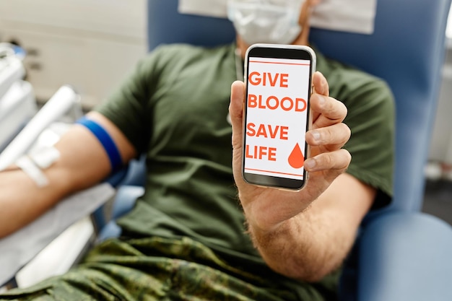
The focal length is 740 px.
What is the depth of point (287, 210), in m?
0.92
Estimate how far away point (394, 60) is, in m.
1.30
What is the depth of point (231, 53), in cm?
132.5
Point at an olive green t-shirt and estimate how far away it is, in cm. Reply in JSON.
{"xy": [203, 144], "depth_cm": 123.4}
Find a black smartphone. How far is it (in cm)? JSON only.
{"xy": [276, 115], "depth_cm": 78.9}
